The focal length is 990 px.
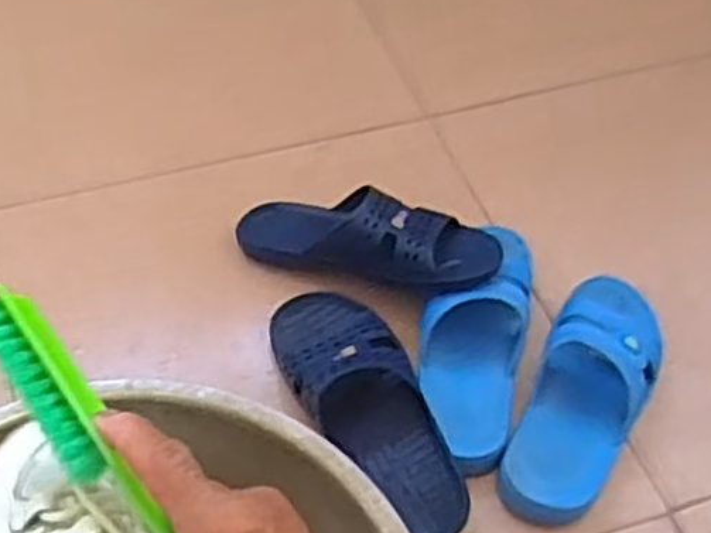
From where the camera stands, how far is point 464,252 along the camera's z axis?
887mm

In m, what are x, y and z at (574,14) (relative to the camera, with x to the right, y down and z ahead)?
(0.290, -0.335, 1.340)

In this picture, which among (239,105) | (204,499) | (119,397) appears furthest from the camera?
(239,105)

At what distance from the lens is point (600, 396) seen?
837 millimetres

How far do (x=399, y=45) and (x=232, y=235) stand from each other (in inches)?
18.14

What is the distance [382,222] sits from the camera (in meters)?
0.882

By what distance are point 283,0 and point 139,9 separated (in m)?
0.174

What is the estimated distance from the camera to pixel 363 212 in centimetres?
88.8

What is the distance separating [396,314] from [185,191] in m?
0.260

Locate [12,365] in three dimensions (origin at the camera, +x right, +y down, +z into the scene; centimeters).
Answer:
(-13.2, 3.8, 36.9)

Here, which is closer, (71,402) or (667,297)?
(71,402)

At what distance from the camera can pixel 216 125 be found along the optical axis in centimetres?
105.4

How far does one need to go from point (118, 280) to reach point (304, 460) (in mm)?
330

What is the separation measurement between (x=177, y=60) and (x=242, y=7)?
11.2 centimetres

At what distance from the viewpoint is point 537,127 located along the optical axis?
1210mm

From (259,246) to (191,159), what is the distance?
0.161 metres

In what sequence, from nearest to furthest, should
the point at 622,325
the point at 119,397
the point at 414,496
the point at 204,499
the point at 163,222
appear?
the point at 204,499
the point at 119,397
the point at 414,496
the point at 622,325
the point at 163,222

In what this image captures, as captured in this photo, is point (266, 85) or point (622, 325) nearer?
point (622, 325)

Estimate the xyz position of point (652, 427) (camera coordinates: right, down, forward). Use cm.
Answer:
(25.8, 14.1, 88.5)

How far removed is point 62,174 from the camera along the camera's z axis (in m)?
0.999

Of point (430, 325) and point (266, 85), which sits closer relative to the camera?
point (430, 325)

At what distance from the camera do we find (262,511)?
0.328 metres

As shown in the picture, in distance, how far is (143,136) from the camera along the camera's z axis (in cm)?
104.2
